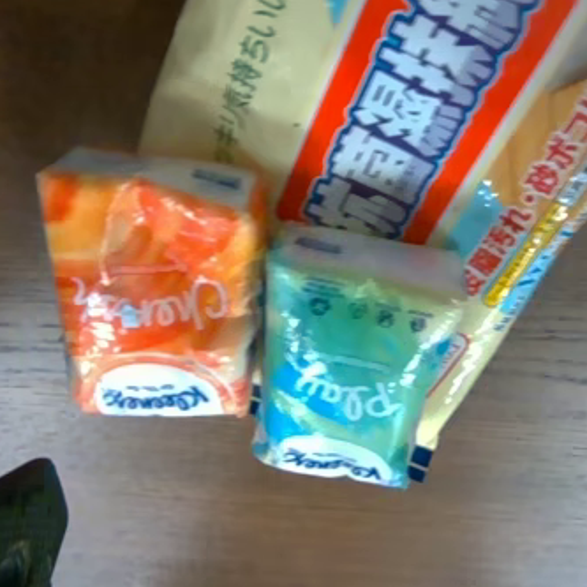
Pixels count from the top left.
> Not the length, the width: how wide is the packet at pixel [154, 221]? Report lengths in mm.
That'd be about 51 millimeters.
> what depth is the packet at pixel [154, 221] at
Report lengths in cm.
Around 14.1 centimeters.
